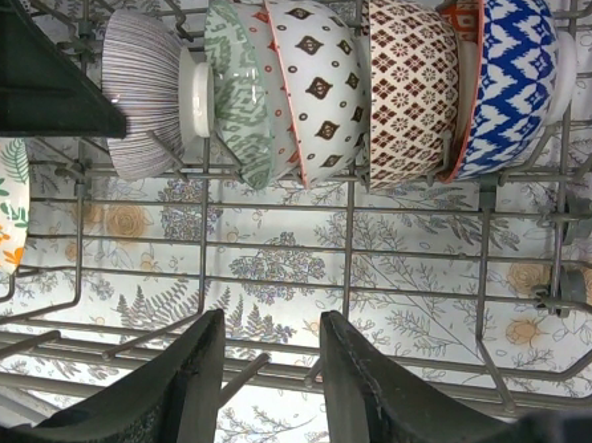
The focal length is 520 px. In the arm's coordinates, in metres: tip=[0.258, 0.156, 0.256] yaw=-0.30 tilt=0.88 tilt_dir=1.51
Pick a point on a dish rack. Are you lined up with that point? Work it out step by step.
Dish rack: at (580, 194)
Spot straight below the gripper: (368, 259)
Offset right in the image ≈ 0.143 m
Offset up in the image ≈ 0.046 m
Image right, in the arm's axes = (cos(yaw), sin(yaw)) = (cos(-0.30), sin(-0.30)) = (0.955, -0.296)
Image up, in the arm's axes = (-sin(yaw), cos(yaw)) = (0.296, 0.955)
Move = offset right * image right + offset up * image up = 0.143 * (0.955, -0.296) + 0.046 * (0.296, 0.955) = (0.150, 0.002) m
Target = tip + move = (0.258, 0.156) + (0.150, 0.002) = (0.408, 0.158) m
Distance to move = sqrt(0.150^2 + 0.002^2) = 0.150 m
Lined up (within 0.02 m)? 0.150 >= 0.02, so no
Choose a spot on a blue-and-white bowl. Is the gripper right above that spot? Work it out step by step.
Blue-and-white bowl: at (518, 44)
Spot straight below the gripper: (368, 259)
Offset right in the image ≈ 0.082 m
Offset up in the image ≈ 0.105 m
Image right, in the arm's axes = (cos(yaw), sin(yaw)) = (cos(-0.30), sin(-0.30)) = (0.955, -0.296)
Image up, in the arm's axes = (-sin(yaw), cos(yaw)) = (0.296, 0.955)
Move = offset right * image right + offset up * image up = 0.082 * (0.955, -0.296) + 0.105 * (0.296, 0.955) = (0.109, 0.076) m
Target = tip + move = (0.258, 0.156) + (0.109, 0.076) = (0.367, 0.232) m
Distance to move = sqrt(0.109^2 + 0.076^2) = 0.133 m
Lined up (within 0.02 m)? 0.133 >= 0.02, so no
